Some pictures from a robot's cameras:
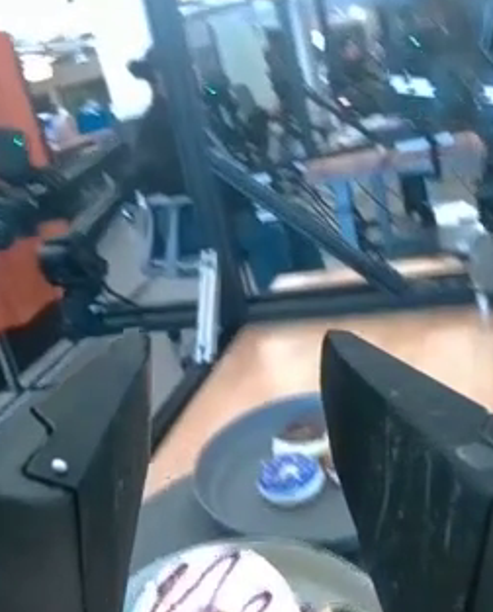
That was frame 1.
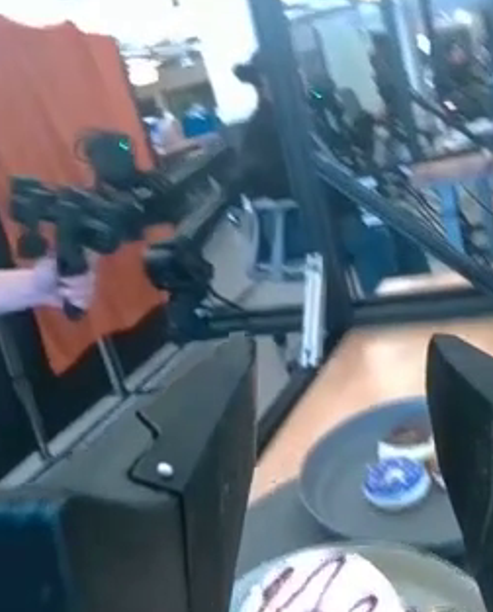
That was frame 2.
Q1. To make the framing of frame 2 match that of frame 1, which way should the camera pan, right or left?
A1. right

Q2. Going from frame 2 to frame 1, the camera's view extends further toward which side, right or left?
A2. right

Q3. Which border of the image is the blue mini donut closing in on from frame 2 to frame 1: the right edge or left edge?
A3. left edge

